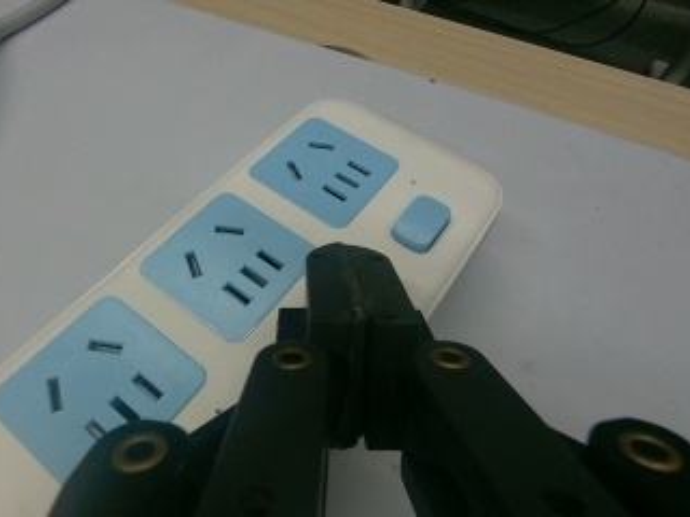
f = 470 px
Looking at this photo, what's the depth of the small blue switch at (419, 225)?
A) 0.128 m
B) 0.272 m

A) 0.128 m

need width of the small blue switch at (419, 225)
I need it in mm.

11 mm

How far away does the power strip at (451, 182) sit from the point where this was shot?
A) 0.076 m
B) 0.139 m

B) 0.139 m

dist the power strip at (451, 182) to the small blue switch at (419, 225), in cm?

2.2 cm

